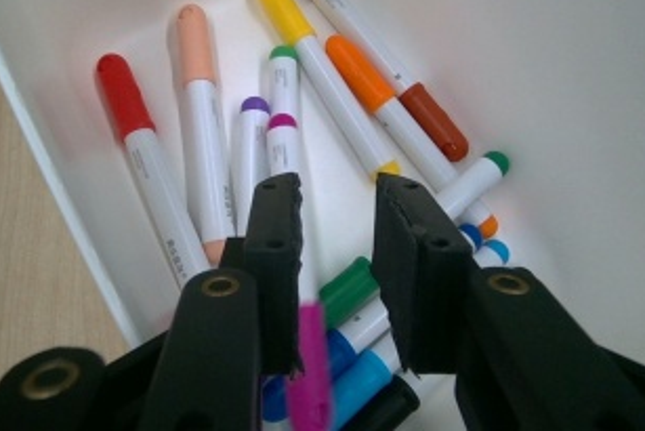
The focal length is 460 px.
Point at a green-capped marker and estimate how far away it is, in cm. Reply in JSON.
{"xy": [347, 291], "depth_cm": 21.0}
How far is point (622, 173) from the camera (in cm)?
18.5
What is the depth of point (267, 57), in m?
0.25
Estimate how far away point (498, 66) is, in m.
0.21
